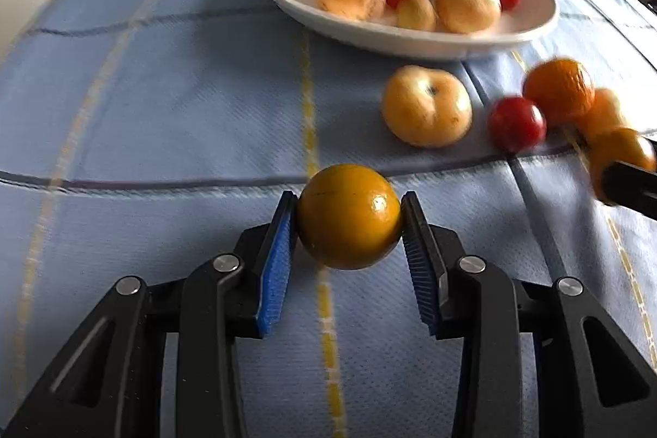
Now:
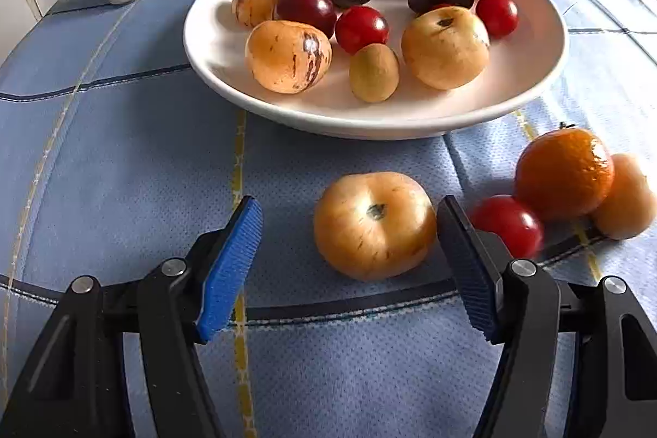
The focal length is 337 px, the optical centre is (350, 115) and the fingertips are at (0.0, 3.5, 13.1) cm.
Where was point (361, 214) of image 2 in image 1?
[421, 89]
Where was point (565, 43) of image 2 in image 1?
[556, 10]
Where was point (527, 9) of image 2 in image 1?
out of view
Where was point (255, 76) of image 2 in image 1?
[327, 8]
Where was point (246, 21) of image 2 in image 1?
out of view
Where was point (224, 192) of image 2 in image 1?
[294, 93]
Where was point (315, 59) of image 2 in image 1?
out of view
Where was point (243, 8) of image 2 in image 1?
out of view
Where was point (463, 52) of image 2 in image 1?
[482, 4]
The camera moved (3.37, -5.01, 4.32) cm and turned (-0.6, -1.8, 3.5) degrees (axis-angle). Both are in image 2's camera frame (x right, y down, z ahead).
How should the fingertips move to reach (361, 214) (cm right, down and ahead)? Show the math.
In image 1: (421, 89)
Lens distortion: small
Without the rotation = (421, 89) rotated by (0.6, 1.8, -3.5) degrees = (430, 81)
Shift in y = 81 − 214 = -133 px
Pixels from centre = 81 − 115 = -34 px
Depth = (focal length × move down − pixels from centre × move ahead) / shift = (337 × (-5.01) − (-34) × 4.32) / (-133) = (-1688.37 − (-146.88)) / (-133) = -1541.49 / (-133) = 11.6 cm
Right of the camera = (x − centre x) × depth / focal length = (361 − 350) × 11.6 / 337 = 0.4 cm
Down from the camera = (y − centre y) × depth / focal length = (214 − 115) × 11.6 / 337 = 3.4 cm
Offset = (right, down, depth) − fingertips = (0.4, 3.4, 11.6) − (0.0, 3.5, 13.1) = (0.4, -0.1, -1.5) cm
If I closed now, would that point be between the fingertips? yes
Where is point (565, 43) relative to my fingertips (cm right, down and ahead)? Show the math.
In image 1: (556, 10)
Lens distortion: too large to triangulate
Depth ≈ 16.4 cm
Right of the camera ≈ 12.5 cm
Down from the camera ≈ -4.2 cm
Offset = (right, down, depth) − fingertips = (12.5, -4.2, 16.4) − (0.0, 3.5, 13.1) = (12.5, -7.7, 3.3) cm
If I closed now, would that point be between the fingertips? no
